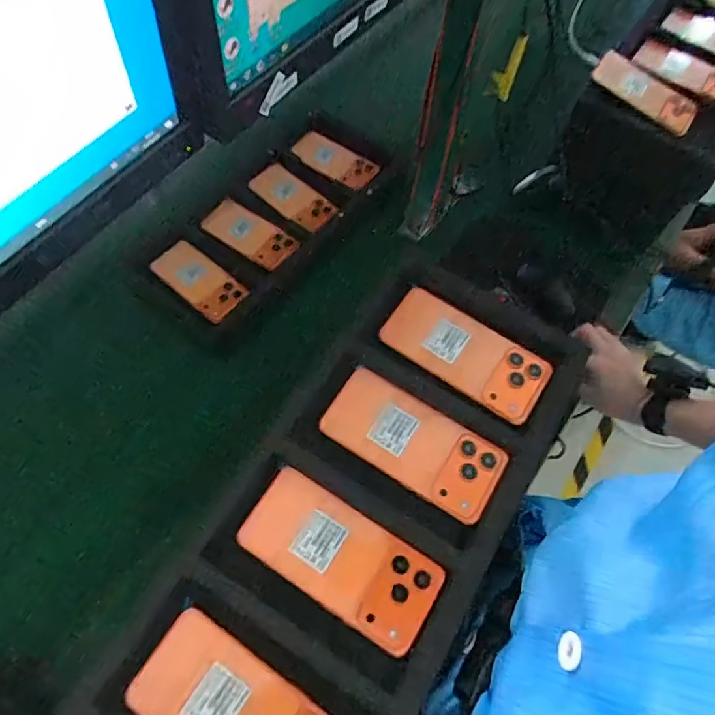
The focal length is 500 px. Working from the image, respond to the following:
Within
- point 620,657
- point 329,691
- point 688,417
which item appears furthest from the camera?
point 688,417

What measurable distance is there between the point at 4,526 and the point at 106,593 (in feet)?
0.500

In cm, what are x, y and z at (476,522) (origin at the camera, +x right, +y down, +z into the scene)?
(10.1, 14.0, 42.4)

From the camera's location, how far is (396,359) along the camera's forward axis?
0.484 m

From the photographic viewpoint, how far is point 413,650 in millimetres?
386

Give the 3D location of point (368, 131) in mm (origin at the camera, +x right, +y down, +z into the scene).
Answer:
(18, -370, 817)

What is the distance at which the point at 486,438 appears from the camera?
0.455m

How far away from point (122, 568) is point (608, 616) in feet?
2.013

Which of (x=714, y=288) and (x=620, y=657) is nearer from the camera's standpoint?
(x=620, y=657)

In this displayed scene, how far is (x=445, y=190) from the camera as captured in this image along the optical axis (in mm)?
867

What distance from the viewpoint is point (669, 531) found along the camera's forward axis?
1.009 feet

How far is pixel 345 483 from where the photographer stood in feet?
1.421

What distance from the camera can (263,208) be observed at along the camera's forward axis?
83.4cm

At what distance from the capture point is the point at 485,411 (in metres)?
0.462

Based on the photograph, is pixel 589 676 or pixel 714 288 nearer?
pixel 589 676

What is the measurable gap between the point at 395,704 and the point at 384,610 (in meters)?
0.063

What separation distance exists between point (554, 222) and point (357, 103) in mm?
377

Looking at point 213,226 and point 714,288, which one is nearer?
point 213,226

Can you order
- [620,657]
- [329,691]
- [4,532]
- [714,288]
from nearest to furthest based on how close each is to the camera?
[620,657] → [329,691] → [4,532] → [714,288]

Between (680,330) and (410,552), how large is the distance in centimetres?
80.2

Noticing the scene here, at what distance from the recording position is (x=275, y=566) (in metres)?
0.406

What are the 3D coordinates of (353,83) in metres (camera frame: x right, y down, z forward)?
(-0.006, -0.393, 0.716)

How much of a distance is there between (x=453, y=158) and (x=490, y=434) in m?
0.516
